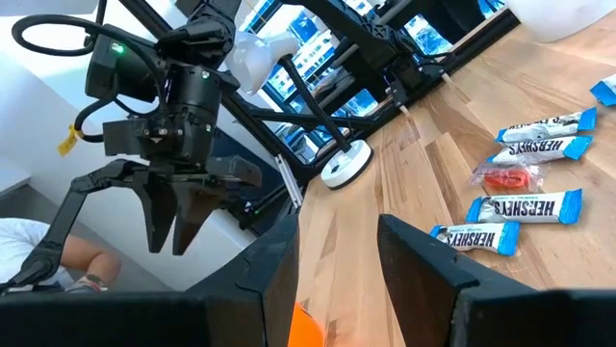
How far is the point at (594, 169) from where the picture was taken? Roughly is fine.
11 inches.
What's the depth to the point at (144, 134)? Roughly is fine.
11 inches.
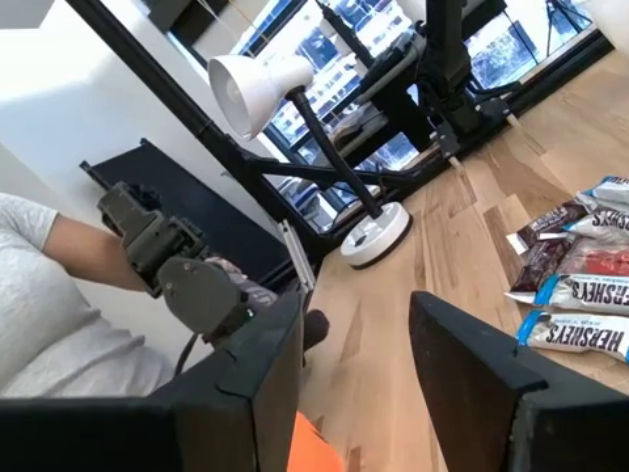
How far is the point at (625, 268) from where the picture was taken? Roughly is fine.
12 inches.
What's the depth to the point at (434, 45)? Roughly is fine.
24 inches.
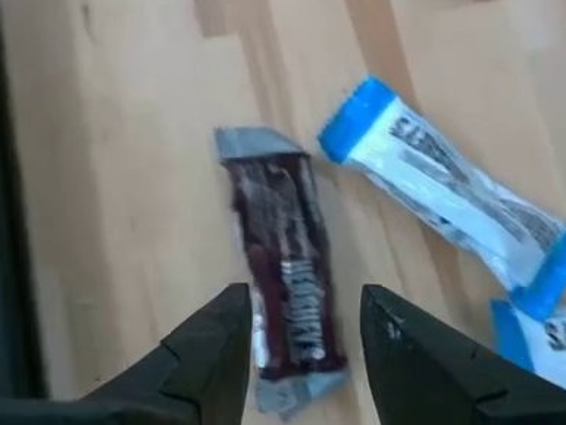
How far is the point at (462, 162) from where the picture was taken? Roughly is fine.
6 inches.
What's the depth to the point at (553, 363)? Roughly is fine.
6 inches.
